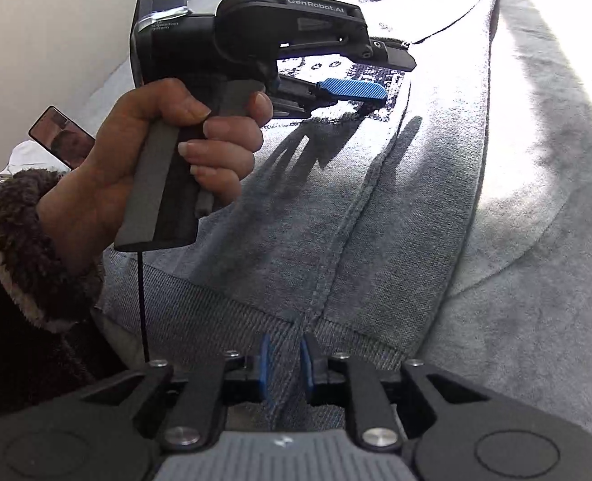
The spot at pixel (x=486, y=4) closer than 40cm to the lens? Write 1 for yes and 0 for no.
1
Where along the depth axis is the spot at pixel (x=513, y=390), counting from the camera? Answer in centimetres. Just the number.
12.0
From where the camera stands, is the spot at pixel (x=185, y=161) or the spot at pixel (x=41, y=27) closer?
spot at pixel (x=185, y=161)
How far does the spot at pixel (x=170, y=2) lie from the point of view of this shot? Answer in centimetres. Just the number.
16.2
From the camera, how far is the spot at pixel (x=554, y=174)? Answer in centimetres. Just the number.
15.6
